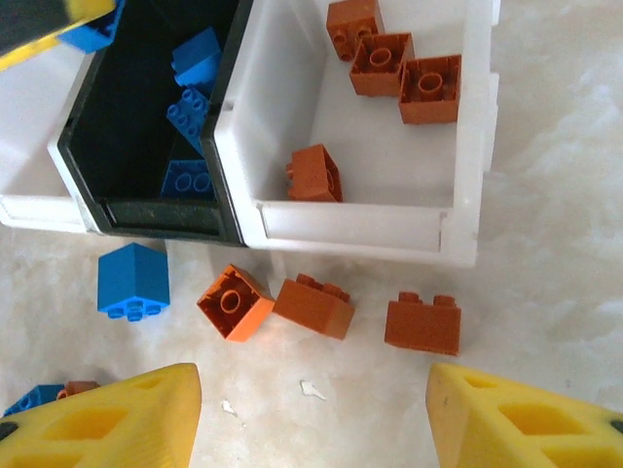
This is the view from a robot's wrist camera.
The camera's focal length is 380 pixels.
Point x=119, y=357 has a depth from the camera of 26.4 centimeters.
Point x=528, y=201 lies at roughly 19.7 centimeters from the camera.
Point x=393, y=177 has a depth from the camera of 22.7 centimeters.
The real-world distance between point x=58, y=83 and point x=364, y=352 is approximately 35.1 centimeters.
